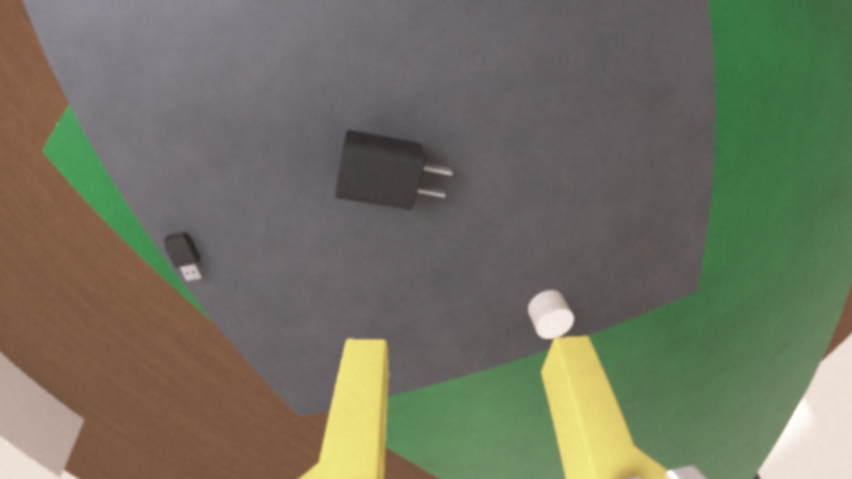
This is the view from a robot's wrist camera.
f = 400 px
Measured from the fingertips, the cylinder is 177 millimeters away.
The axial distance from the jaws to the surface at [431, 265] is 133 millimeters.
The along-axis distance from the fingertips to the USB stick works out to 113 millimeters.
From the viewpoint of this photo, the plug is 182 millimeters away.
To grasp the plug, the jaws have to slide left.
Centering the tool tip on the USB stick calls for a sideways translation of 154 millimeters to the left.
